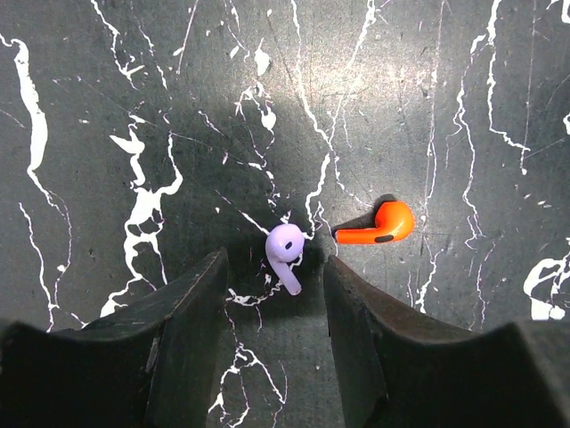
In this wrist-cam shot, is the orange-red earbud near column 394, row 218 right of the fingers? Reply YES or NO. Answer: YES
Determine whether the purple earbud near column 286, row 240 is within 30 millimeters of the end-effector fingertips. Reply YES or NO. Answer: YES
